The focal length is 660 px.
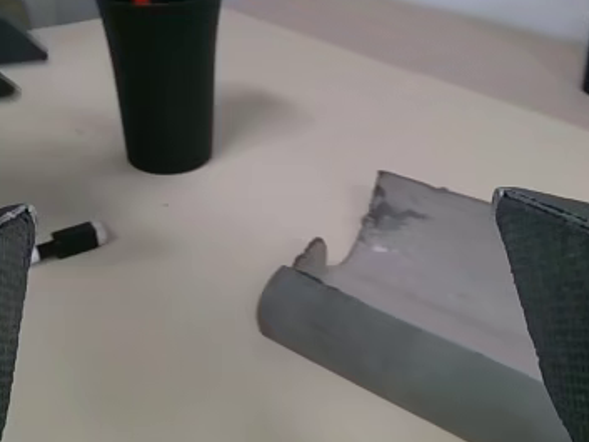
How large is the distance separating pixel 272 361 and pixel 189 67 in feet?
0.627

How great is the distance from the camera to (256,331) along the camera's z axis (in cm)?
30.2

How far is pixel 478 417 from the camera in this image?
251 millimetres

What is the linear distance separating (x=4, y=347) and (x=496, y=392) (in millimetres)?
201

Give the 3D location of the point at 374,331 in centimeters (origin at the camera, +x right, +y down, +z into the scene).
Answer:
(3.1, 4.3, 26.6)

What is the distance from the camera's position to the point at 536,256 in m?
0.095

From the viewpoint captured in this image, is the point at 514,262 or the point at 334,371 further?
the point at 334,371

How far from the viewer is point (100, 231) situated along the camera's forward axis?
13.75 inches

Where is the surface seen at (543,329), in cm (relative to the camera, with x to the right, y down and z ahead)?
(3.3, 1.4, 9.4)

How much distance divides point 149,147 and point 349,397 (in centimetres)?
21.4

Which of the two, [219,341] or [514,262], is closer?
[514,262]

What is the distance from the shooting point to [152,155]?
16.32 inches

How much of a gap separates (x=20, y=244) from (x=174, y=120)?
0.322m

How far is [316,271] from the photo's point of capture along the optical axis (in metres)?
0.319

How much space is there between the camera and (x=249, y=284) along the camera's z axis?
1.078 feet

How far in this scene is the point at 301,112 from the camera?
0.512 meters

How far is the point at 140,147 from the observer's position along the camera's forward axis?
414 millimetres

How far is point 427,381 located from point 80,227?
192 mm

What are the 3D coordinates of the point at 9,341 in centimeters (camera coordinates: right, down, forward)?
(-3.7, 1.6, 8.3)
